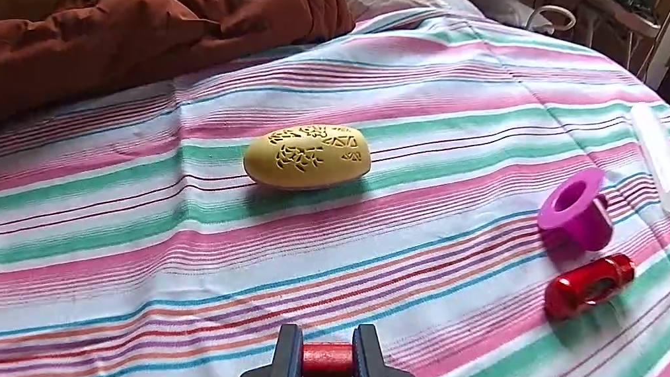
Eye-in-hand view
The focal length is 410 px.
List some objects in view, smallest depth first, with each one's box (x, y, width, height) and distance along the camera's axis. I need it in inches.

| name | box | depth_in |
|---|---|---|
| red cylinder | [544, 253, 91, 67] | 7.5 |
| purple plastic cup | [537, 167, 76, 84] | 8.2 |
| yellow oval case | [243, 124, 128, 66] | 8.8 |

